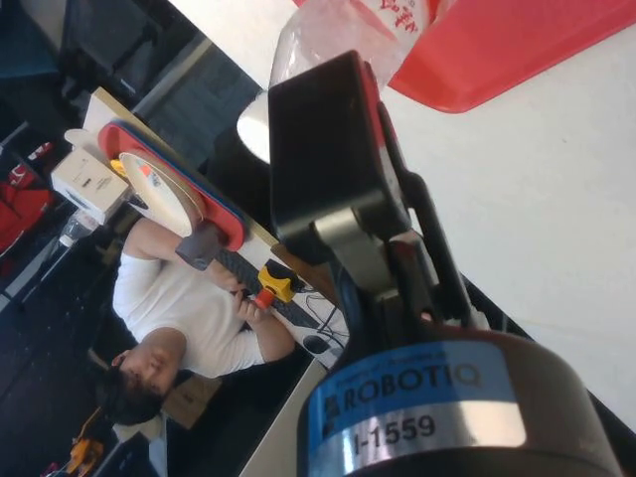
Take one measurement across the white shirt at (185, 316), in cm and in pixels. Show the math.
Real size ~ 53.4 cm
Edge pixels: (117, 278), (262, 360)
Apparent size = sqrt((262 - 117)**2 + (360 - 278)**2) = 167 px
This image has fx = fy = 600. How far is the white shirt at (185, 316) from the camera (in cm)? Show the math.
Distance from the camera = focal length * real size / apparent size = 600 * 53.4 / 167 = 191.9 cm
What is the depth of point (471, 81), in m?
0.50
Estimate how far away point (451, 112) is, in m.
0.52
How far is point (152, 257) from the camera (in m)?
1.85
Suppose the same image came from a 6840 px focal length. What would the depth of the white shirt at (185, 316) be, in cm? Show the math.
Distance from the camera = focal length * real size / apparent size = 6840 * 53.4 / 167 = 2187.2 cm
